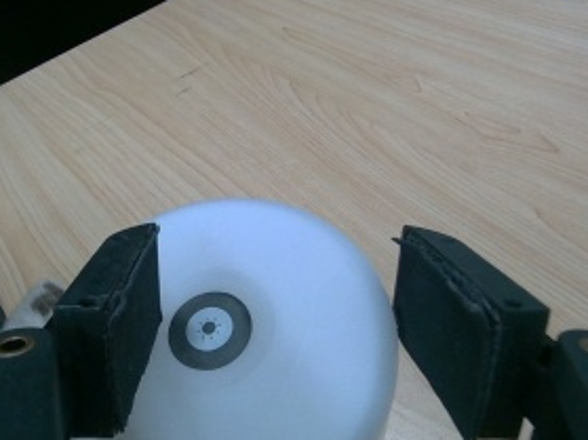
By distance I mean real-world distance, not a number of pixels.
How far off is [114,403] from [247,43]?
0.397m

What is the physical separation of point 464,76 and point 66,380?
348mm

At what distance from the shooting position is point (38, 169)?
0.332 metres

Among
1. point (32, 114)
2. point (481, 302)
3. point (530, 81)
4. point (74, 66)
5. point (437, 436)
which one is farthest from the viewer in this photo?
point (74, 66)

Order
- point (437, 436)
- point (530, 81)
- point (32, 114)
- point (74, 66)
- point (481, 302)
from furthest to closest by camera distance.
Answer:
1. point (74, 66)
2. point (32, 114)
3. point (530, 81)
4. point (437, 436)
5. point (481, 302)

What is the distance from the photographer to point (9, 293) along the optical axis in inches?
10.19

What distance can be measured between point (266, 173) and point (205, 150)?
5.4 cm

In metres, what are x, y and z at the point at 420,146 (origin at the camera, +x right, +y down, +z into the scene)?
(0.080, -0.047, 0.306)

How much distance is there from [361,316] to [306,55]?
0.339m

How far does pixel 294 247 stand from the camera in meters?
0.099

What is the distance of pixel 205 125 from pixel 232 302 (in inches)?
10.77

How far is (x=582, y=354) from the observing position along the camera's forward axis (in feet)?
0.224

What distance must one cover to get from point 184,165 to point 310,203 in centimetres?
9.8

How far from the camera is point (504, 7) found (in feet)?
1.321

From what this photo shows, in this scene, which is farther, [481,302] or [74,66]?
[74,66]

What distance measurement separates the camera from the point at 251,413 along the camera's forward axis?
78 mm

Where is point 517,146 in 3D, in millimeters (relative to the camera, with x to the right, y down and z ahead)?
(135, -45, 298)

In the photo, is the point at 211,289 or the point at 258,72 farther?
the point at 258,72

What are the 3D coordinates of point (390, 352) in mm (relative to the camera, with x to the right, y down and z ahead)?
(18, 25, 88)

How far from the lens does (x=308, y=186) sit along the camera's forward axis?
0.293 metres

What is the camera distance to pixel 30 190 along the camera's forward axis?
318mm

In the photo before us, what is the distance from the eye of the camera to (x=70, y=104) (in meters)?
0.385

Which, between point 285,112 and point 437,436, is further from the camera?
point 285,112
